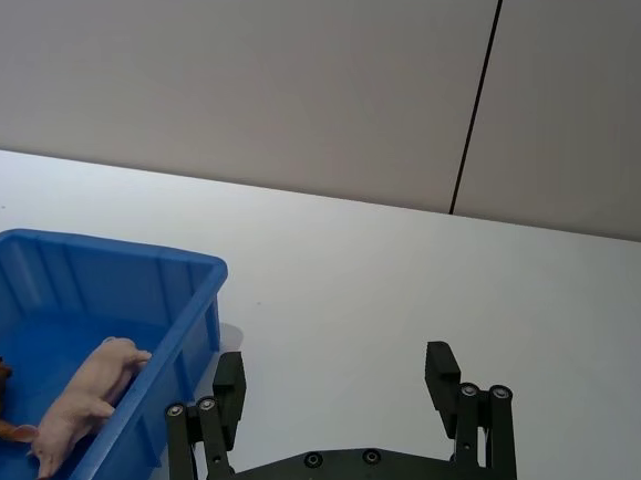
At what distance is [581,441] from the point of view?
0.285 m

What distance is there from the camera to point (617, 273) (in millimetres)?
444

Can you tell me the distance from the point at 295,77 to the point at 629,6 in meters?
0.322

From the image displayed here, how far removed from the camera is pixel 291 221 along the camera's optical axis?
497 millimetres

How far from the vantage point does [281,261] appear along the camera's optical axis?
1.432 ft

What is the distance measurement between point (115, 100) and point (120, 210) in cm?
15.2

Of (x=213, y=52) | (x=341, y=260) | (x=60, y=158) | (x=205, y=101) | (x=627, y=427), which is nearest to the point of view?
(x=627, y=427)

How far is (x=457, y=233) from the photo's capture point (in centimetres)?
49.2

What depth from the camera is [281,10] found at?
0.458 meters

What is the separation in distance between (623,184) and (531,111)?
132mm

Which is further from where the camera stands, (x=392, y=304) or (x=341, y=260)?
(x=341, y=260)

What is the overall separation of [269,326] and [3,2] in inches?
19.55

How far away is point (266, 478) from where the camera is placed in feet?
0.355

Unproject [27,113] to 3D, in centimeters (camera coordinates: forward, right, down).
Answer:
(58.2, -39.1, -16.9)

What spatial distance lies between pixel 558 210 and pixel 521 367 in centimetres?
24.5

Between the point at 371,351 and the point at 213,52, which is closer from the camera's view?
the point at 371,351

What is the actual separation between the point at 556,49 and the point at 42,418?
516 millimetres

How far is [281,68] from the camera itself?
1.600 ft

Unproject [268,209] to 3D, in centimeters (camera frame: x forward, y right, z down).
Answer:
(51.8, -6.1, -3.6)

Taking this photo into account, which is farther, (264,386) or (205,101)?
(205,101)

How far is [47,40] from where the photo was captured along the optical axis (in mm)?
523

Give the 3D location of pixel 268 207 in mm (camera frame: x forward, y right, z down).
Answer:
(520, -62, -39)

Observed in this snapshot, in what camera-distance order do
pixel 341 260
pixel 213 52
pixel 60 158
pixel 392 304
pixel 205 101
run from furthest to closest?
pixel 60 158, pixel 205 101, pixel 213 52, pixel 341 260, pixel 392 304
